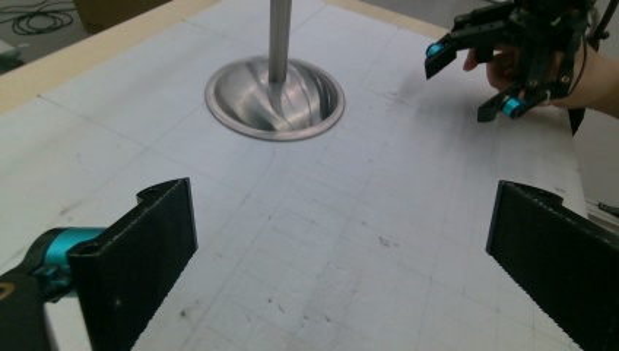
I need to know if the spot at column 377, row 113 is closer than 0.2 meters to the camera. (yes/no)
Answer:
no
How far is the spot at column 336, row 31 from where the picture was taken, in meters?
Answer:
Maybe 0.461 meters.
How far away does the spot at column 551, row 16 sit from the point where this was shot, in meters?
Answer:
It's 0.281 meters away.
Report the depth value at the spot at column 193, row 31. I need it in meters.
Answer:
Estimated at 0.404 meters.
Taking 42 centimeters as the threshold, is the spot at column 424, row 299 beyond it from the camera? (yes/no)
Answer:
no
